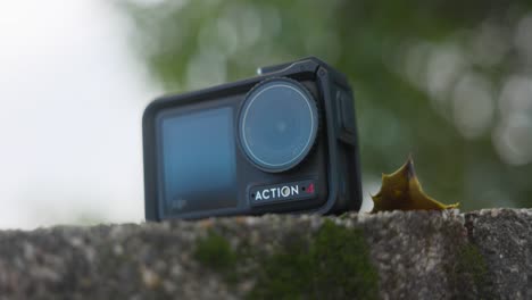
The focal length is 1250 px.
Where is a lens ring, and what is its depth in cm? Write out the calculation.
Position in the image: (277, 124)
Endpoints: (271, 172), (285, 78)
Size in the image = sqrt((285 - 271)^2 + (172 - 78)^2) = 95 px
Physical size ≈ 3.1 cm
Depth = focal length * physical size / size in the image = 1250 * 3.1 / 95 = 40.8 cm
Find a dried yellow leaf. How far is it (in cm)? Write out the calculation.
Position in the image: (405, 192)
Endpoints: (381, 188), (458, 203)
Size in the image = sqrt((458 - 381)^2 + (203 - 188)^2) = 78 px
Physical size ≈ 2.4 cm
Depth = focal length * physical size / size in the image = 1250 * 2.4 / 78 = 38.5 cm
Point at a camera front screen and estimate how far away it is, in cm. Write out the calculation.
Position in the image: (196, 160)
Endpoints: (193, 211), (199, 110)
Size in the image = sqrt((199 - 193)^2 + (211 - 110)^2) = 101 px
Physical size ≈ 3.6 cm
Depth = focal length * physical size / size in the image = 1250 * 3.6 / 101 = 44.6 cm
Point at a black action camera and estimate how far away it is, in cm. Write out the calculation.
Position in the image: (254, 147)
Endpoints: (144, 167), (356, 128)
Size in the image = sqrt((356 - 144)^2 + (167 - 128)^2) = 216 px
Physical size ≈ 7.2 cm
Depth = focal length * physical size / size in the image = 1250 * 7.2 / 216 = 41.7 cm
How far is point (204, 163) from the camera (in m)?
0.440
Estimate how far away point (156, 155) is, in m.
0.452
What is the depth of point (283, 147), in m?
0.409
